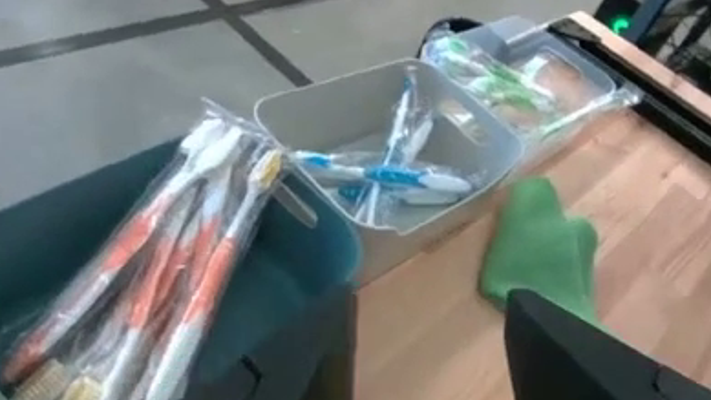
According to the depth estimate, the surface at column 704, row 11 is 2.588 m from the camera.
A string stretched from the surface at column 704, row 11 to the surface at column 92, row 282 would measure 2.963 m.
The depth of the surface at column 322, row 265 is 0.390 m.
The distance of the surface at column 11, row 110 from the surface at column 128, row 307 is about 1.566 m.
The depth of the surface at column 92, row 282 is 0.329 m.
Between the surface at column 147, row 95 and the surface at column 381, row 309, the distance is 1.587 m.
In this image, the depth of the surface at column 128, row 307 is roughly 0.326 m.
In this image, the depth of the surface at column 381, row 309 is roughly 0.431 m.
